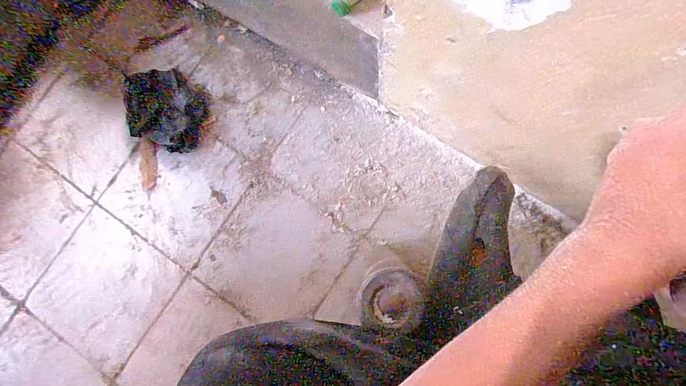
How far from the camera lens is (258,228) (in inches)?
34.04

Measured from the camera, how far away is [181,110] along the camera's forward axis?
90.7 cm

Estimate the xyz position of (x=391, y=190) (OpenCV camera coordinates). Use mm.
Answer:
(117, -5, 837)

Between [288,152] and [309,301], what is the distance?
1.194 feet

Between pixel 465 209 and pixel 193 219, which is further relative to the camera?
pixel 193 219

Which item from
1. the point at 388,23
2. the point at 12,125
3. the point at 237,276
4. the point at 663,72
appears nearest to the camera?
the point at 663,72

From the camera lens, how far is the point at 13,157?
96.3 centimetres

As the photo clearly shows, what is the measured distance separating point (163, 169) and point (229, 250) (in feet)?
0.902

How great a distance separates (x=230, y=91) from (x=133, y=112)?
0.809 feet

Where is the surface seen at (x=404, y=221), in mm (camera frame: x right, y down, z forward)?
(146, 68, 827)

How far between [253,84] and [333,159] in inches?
11.93

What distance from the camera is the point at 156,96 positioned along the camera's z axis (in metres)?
0.911

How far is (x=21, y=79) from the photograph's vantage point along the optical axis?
108.6 centimetres

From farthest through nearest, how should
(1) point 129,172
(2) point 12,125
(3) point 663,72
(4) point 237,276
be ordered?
1. (2) point 12,125
2. (1) point 129,172
3. (4) point 237,276
4. (3) point 663,72

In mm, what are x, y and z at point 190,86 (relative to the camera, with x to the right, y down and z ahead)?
(-405, -283, 922)

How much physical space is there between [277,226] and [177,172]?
0.982ft

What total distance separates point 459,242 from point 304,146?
57.6cm

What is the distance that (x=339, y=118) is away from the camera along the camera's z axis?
2.865 ft

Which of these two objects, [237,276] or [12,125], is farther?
[12,125]

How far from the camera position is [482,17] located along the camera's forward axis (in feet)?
1.346

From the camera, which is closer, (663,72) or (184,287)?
(663,72)

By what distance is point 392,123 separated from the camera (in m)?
0.845

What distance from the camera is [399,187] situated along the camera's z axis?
0.835m
